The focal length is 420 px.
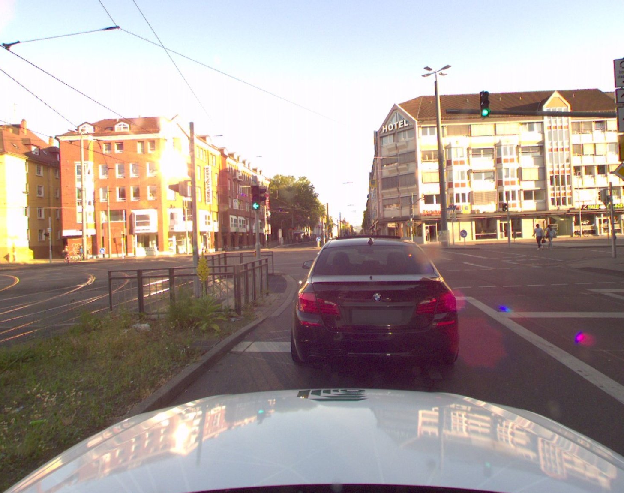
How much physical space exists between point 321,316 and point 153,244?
63316 millimetres

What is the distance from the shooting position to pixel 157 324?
24.1 ft

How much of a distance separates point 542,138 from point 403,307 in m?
60.5

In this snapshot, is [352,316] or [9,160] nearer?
[352,316]

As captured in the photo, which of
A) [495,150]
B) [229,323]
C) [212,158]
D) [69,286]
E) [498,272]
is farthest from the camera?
[212,158]

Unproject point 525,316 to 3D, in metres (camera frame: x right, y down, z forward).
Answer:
(3.71, 1.20, 7.14)

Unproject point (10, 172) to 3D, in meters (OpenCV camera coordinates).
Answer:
(-41.74, -10.19, 58.74)

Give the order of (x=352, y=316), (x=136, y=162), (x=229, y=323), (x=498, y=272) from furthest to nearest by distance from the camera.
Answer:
1. (x=136, y=162)
2. (x=498, y=272)
3. (x=229, y=323)
4. (x=352, y=316)

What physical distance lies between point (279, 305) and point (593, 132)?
61900 mm

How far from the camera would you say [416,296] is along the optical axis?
3904mm

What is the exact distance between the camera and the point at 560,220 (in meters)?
56.2

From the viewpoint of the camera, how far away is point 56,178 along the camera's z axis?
223 feet

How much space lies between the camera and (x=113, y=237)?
5865 cm

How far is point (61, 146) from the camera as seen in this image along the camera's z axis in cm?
5759

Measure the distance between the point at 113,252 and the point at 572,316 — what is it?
60.7 meters

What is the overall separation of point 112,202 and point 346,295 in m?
61.7

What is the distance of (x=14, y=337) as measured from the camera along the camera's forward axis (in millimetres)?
7187

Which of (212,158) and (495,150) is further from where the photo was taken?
(212,158)

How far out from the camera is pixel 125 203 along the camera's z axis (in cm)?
5848

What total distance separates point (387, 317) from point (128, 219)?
199ft

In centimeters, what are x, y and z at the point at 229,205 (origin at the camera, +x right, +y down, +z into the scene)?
(-1528, -762, 7803)

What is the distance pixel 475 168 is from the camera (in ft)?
181

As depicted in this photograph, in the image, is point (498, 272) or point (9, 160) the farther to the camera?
point (9, 160)
